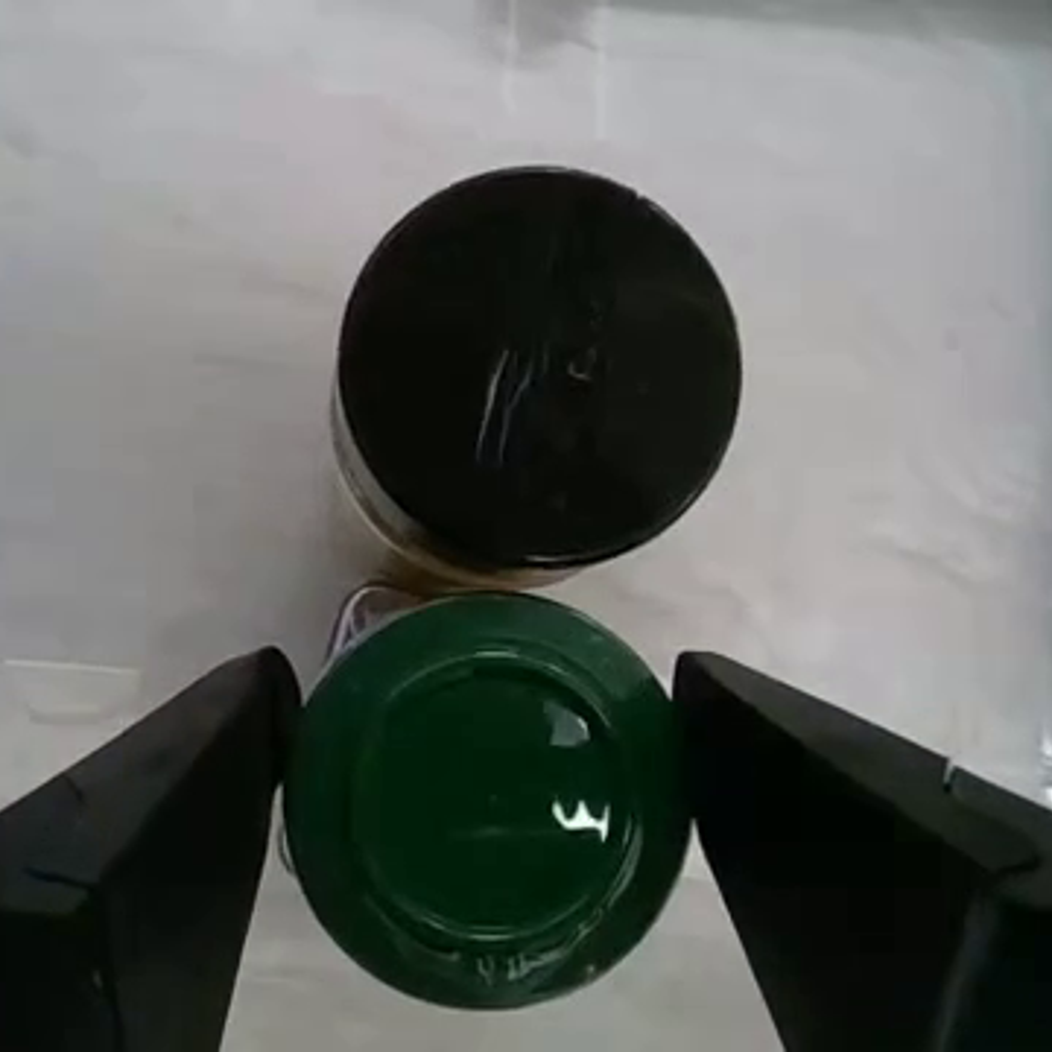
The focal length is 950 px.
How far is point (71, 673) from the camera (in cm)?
20.1
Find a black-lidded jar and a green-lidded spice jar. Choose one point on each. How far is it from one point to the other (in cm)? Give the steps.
Black-lidded jar: at (536, 366), depth ≈ 9.8 cm
Green-lidded spice jar: at (483, 784), depth ≈ 9.5 cm
Offset across the image ≈ 4.3 cm
Depth offset = 9.8 - 9.5 = 0.3 cm
Straight-line distance = sqrt(offset across the image^2 + depth offset^2) = sqrt(4.3^2 + 0.3^2) = 4.3 cm
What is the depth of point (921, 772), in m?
0.074
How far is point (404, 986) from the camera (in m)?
0.096
